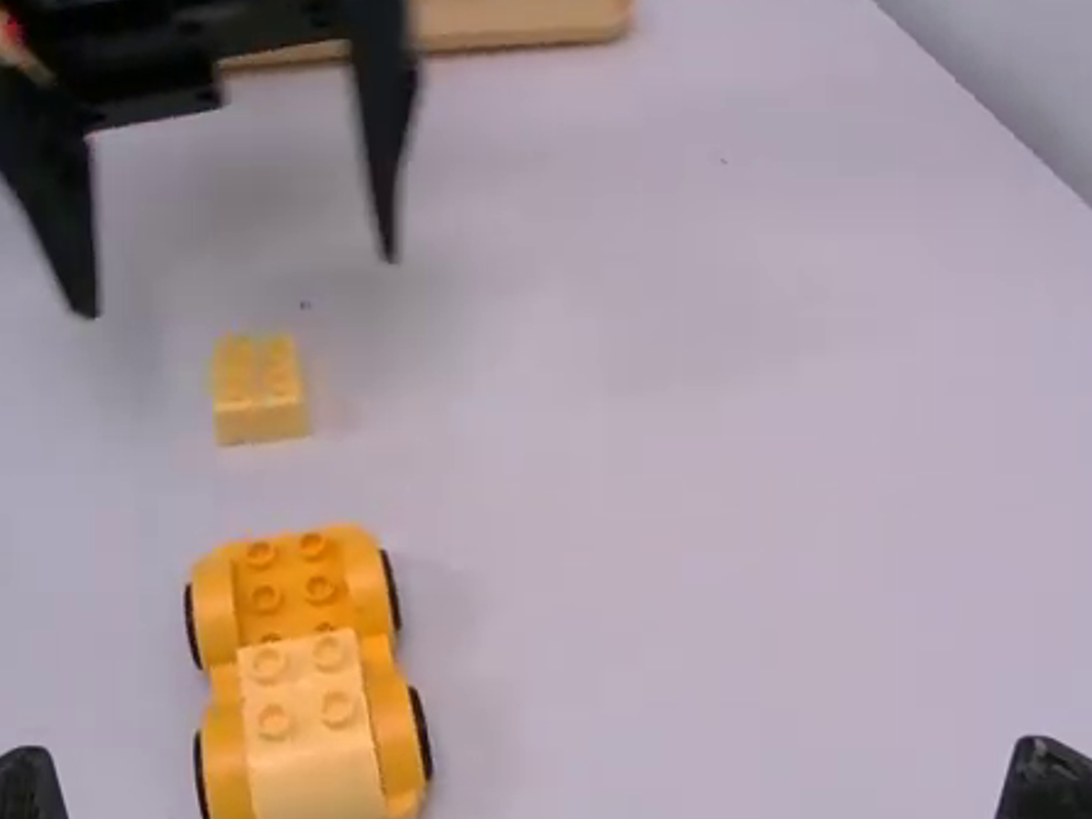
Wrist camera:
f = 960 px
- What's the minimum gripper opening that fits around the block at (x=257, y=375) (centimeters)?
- 3.0 centimetres
